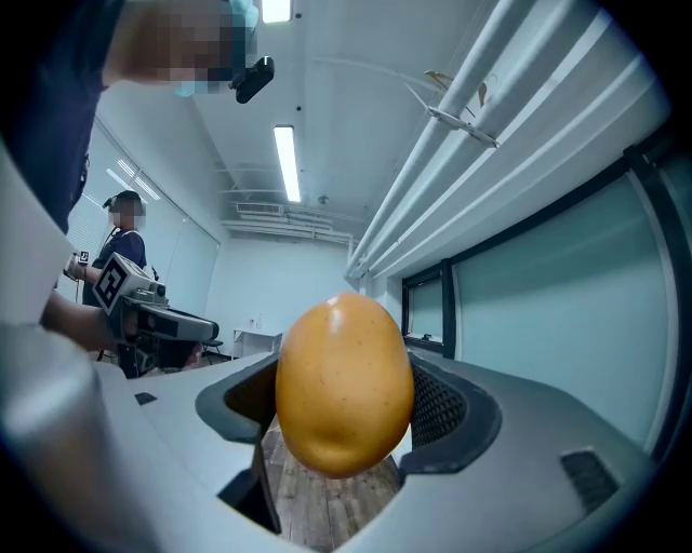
Prompt: Can you tell how far the point at <329, 216> is from the camera, in metres? A rough figure will do. Return JSON.
Response: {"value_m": 3.5}

Prompt: In terms of distance from the camera, by what margin does the point at <262, 333> exceed the point at <410, 251>, in metres? A rough figure will do. Return JSON.
Response: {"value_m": 0.6}

Prompt: Looking at this photo, what's the depth of the point at <387, 181>, in metres? A rough figure will do. Return JSON.
Response: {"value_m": 2.4}

Prompt: What's the distance from my viewpoint to the point at <371, 285>, in metres? A rough figure will do. Return JSON.
Response: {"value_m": 3.3}

Prompt: Please report the distance between the lens and the point at <384, 202>. In metres, please. A rough figure will do. Return JSON.
Response: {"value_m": 1.2}

Prompt: How far is the point at <317, 229> from me, looking through this camera, in metres? A rough figure will do. Return JSON.
Response: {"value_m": 3.3}

